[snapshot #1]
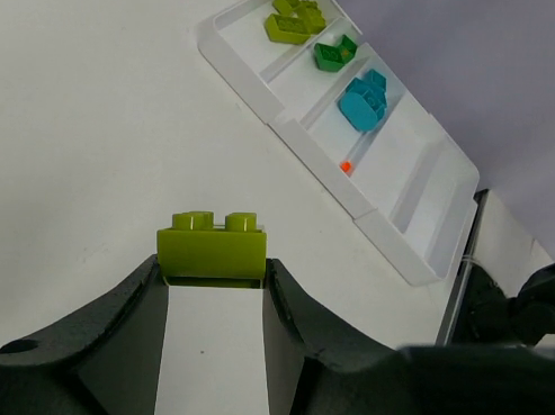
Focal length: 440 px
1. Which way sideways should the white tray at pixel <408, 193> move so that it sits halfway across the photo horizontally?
left
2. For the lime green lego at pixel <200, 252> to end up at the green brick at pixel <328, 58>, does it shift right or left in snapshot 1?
right
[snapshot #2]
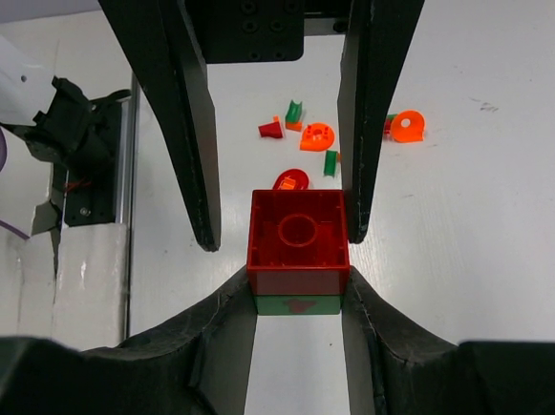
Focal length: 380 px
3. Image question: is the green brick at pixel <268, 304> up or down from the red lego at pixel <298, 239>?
down
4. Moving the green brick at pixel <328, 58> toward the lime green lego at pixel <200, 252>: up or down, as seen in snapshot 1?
down
